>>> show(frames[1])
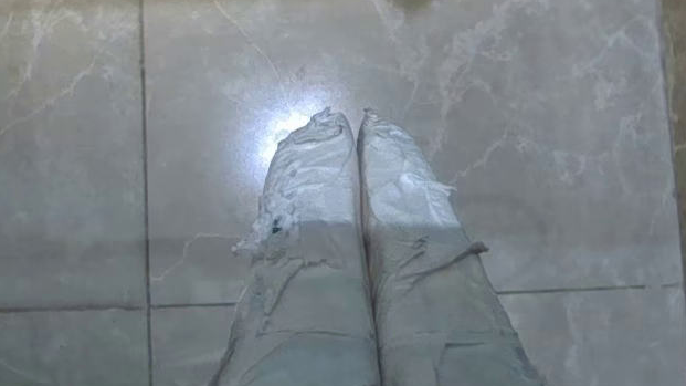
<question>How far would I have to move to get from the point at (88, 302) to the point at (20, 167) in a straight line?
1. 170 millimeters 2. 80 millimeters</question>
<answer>1. 170 millimeters</answer>
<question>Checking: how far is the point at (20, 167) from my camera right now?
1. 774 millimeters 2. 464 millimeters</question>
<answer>1. 774 millimeters</answer>
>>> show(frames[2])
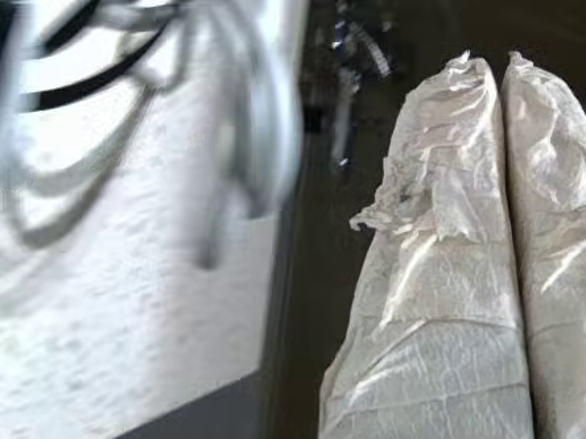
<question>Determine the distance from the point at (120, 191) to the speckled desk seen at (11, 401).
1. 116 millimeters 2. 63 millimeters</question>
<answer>2. 63 millimeters</answer>
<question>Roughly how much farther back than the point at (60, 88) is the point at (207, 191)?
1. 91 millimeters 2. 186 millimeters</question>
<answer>1. 91 millimeters</answer>
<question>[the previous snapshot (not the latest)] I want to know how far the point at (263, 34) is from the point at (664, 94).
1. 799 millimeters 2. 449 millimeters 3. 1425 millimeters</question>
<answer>2. 449 millimeters</answer>
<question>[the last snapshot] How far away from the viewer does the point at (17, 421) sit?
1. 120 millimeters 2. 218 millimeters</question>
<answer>2. 218 millimeters</answer>
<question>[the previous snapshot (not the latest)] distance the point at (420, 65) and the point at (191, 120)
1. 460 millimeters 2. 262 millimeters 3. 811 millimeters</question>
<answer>2. 262 millimeters</answer>
